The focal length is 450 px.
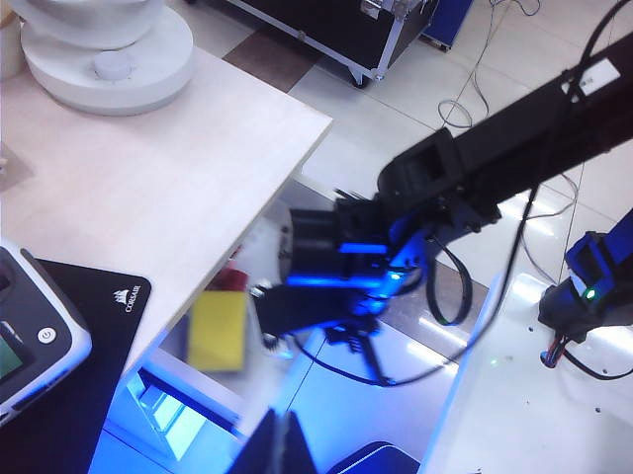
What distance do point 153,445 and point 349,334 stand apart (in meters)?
0.767

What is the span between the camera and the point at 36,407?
1.254 feet

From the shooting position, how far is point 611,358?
52.0cm

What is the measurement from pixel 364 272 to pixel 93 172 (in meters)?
0.369

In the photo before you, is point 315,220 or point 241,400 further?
point 241,400

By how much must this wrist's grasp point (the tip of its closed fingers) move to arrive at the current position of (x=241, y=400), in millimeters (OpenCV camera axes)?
(-87, 150, 426)

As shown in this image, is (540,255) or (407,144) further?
(407,144)

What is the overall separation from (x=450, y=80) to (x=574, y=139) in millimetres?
1974

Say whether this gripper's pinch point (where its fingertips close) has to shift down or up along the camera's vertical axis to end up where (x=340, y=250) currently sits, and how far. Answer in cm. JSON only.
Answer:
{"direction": "up", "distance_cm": 2.9}

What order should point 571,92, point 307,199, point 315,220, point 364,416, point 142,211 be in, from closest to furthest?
point 571,92 → point 315,220 → point 142,211 → point 307,199 → point 364,416

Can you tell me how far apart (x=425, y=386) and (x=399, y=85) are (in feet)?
4.261

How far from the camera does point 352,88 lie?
1886mm

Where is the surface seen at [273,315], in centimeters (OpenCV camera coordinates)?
(-4.7, 7.1, 41.0)

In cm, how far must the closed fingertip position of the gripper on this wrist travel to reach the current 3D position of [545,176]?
23.7

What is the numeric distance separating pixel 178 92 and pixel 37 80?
0.167 m

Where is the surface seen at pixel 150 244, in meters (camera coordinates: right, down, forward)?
(-0.191, 0.007, 0.493)

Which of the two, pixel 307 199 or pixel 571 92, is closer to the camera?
pixel 571 92

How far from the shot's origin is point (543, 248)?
1618 mm

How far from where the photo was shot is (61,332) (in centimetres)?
38.0

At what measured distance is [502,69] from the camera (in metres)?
2.198

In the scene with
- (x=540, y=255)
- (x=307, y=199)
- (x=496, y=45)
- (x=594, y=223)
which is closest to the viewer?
(x=307, y=199)

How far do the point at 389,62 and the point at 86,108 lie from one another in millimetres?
1398

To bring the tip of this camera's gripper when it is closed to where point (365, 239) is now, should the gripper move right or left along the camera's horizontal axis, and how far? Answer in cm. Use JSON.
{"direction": "right", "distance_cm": 3.8}

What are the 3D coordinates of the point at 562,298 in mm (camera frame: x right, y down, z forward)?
(258, 66, 491)

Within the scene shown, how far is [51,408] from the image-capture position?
15.14 inches

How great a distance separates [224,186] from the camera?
0.556 m

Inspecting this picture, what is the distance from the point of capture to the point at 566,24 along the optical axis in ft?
8.493
